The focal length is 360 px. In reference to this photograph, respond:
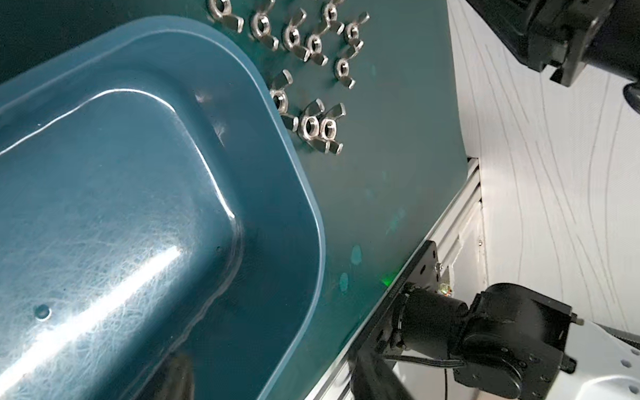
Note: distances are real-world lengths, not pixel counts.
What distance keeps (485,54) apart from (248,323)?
48.7cm

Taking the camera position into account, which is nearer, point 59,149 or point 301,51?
point 59,149

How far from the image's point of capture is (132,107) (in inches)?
6.66

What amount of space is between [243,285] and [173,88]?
11.7 cm

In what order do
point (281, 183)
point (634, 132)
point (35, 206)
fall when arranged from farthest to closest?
1. point (634, 132)
2. point (281, 183)
3. point (35, 206)

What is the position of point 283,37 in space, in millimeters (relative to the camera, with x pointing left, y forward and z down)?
(27, 246, -109)

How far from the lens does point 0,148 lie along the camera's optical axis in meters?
0.129

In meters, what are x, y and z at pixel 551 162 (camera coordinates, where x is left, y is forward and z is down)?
(-0.326, 0.553, -0.052)

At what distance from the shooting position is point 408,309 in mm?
408

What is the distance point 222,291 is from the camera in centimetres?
22.2

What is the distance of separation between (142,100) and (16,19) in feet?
0.195

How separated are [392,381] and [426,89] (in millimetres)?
407

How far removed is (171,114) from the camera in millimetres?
186

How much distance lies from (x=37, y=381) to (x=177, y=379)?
4.85 inches

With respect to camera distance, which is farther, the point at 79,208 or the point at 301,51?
the point at 301,51

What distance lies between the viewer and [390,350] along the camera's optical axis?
0.401 metres

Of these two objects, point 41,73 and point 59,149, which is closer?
point 41,73

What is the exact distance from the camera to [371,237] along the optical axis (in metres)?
0.370

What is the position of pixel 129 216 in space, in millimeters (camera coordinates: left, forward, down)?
(99, 175, 8)

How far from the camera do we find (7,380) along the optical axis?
0.142 m

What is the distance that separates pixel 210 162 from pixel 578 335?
0.347 metres

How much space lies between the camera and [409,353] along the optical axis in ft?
1.422

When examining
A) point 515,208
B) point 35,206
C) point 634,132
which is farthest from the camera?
point 515,208
